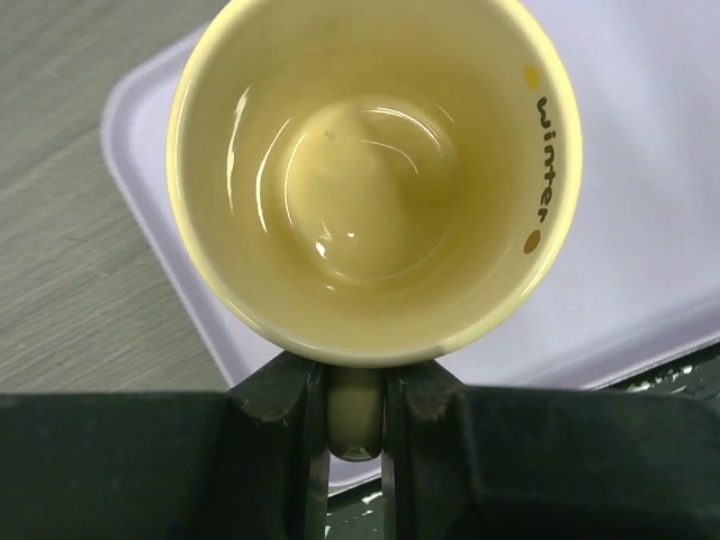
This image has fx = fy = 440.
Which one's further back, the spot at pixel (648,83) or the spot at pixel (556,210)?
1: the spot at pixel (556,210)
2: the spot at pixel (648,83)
2: the spot at pixel (648,83)
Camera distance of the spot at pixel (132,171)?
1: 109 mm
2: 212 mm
2: 212 mm
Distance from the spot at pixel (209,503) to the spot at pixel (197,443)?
6 mm
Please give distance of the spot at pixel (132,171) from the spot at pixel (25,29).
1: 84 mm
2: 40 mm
1: 84 mm
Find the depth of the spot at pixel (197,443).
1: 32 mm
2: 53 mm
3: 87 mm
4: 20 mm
1: 32 mm
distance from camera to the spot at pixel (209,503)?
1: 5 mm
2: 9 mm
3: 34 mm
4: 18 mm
3: 34 mm
